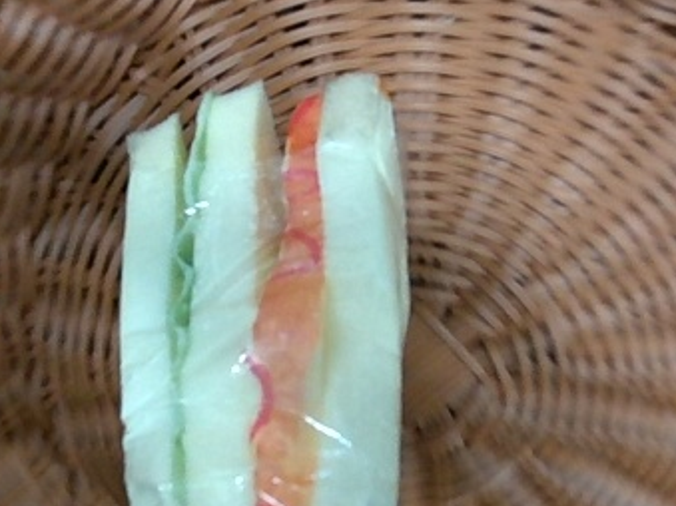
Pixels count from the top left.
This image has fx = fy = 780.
whats closer to the camera the sandwich near (268,395) or pixel (371,92)
Answer: The sandwich near (268,395).
What depth would a depth sensor at the camera report for the basket near (659,156)?
Answer: 19.9 centimetres.
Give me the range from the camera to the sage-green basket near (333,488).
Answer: The camera can't see the sage-green basket from here.
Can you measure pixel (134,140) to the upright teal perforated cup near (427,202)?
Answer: I can't tell, because I don't see any upright teal perforated cup.
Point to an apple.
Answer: No apple in view, so I can't say.
Work out how far pixel (208,68) is from the camera's viewpoint.
Answer: 20.4 centimetres.
